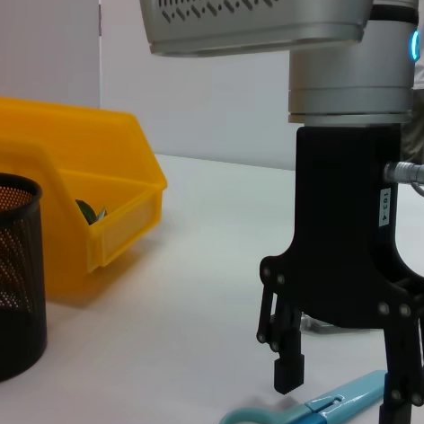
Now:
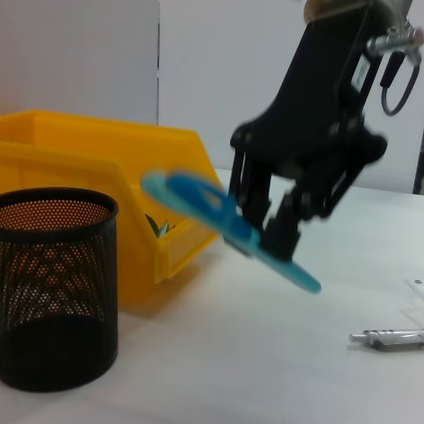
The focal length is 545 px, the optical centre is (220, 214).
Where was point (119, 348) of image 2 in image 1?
[48, 341]
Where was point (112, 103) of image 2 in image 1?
[50, 86]
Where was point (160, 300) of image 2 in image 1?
[96, 289]
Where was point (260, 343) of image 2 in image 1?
[197, 329]
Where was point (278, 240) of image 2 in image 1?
moved
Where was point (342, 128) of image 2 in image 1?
moved
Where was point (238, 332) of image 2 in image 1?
[176, 319]
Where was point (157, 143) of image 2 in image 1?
[93, 126]
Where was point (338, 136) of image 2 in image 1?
moved
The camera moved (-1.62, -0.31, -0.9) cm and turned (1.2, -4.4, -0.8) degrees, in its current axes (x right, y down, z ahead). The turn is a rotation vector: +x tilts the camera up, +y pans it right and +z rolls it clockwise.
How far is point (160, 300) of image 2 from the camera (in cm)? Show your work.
In image 1: (96, 289)
Lens distortion: small
Without the rotation = (96, 289) rotated by (-1.2, 4.4, 0.8) degrees = (138, 298)
Parallax in x = 138 − 160 = -22 px
Pixels from centre = 138 − 220 = -82 px
Depth = (focal length × move right − pixels from centre × move ahead) / parallax = (545 × (-1.62) − (-82) × (-0.9)) / (-22) = (-882.9 − 73.8) / (-22) = -956.7 / (-22) = 43.5 cm
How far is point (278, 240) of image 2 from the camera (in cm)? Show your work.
In image 1: it moved, so can't triangulate
Depth by eye ≈ 30.4 cm
